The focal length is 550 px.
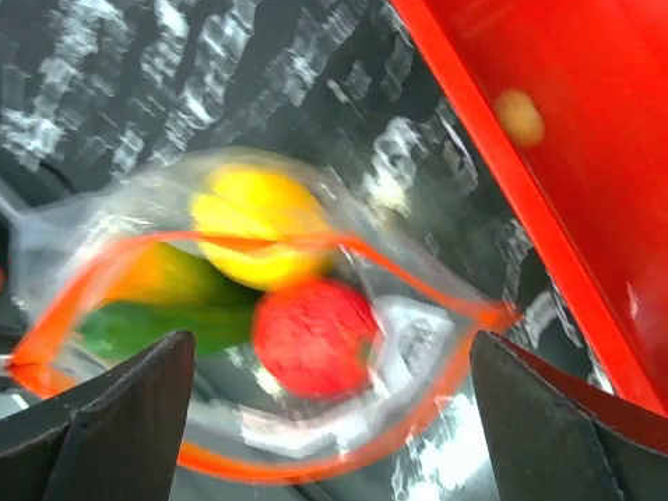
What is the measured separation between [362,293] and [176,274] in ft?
0.32

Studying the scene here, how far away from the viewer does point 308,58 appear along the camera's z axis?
1.265 ft

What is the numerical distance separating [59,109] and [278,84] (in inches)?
8.42

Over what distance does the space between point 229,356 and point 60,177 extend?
0.22 meters

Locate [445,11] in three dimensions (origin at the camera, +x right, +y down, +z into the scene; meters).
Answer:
(0.063, -0.135, 0.314)

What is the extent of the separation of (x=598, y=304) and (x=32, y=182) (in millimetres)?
462

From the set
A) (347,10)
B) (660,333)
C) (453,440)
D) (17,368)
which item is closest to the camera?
(17,368)

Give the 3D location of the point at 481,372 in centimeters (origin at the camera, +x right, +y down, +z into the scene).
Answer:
(3.7, 3.1, 13.5)

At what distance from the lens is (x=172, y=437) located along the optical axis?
0.13 meters

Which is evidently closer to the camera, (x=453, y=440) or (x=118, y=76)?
(x=453, y=440)

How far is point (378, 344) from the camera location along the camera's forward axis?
0.28 metres

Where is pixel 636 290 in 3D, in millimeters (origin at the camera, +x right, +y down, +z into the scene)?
(164, 22, 294)

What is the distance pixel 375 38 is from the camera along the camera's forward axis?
14.46 inches

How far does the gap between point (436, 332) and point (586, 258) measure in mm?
104

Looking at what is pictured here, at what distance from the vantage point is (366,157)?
363mm

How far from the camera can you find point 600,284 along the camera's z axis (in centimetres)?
30.0

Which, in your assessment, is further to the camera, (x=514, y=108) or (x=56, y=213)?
(x=56, y=213)

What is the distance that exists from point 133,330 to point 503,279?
0.682 feet

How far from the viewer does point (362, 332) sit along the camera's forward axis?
281 millimetres

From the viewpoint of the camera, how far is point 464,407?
32.8 cm

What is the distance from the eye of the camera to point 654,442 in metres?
0.07

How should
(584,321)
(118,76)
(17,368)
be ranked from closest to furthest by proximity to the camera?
(17,368) < (584,321) < (118,76)

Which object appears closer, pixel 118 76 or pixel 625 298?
pixel 625 298
